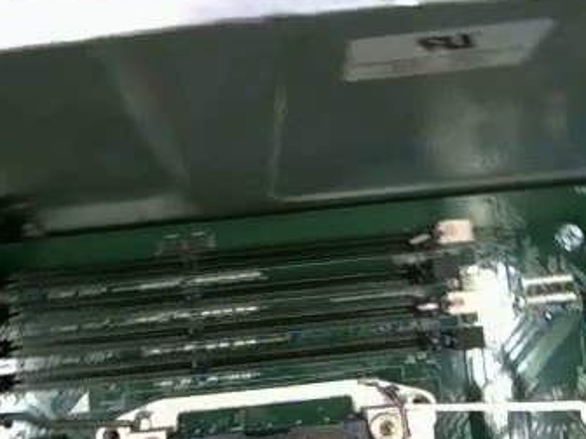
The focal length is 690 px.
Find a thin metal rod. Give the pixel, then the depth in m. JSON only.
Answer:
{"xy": [539, 406], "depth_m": 0.210}

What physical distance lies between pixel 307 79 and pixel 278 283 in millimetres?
99

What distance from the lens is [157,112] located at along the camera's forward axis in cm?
12.8

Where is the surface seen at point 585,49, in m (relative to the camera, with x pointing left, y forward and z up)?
(-0.049, 0.123, 0.028)

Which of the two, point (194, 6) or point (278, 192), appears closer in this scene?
point (194, 6)

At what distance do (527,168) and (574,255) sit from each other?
3.4cm

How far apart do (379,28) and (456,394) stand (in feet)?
0.450

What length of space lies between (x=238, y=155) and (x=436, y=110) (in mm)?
45

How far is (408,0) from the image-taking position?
0.070 meters

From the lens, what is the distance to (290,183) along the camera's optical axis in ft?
0.633

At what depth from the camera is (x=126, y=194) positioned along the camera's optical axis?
0.602ft

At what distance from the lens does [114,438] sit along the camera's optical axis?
20.0 centimetres

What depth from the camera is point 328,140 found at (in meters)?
0.157

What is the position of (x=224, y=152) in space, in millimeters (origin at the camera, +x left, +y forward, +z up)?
(16, 158, 15)

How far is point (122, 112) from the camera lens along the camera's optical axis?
12.7 centimetres

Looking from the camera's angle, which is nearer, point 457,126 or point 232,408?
point 457,126

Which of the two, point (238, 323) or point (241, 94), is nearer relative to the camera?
point (241, 94)

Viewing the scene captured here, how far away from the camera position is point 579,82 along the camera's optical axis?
0.455 feet
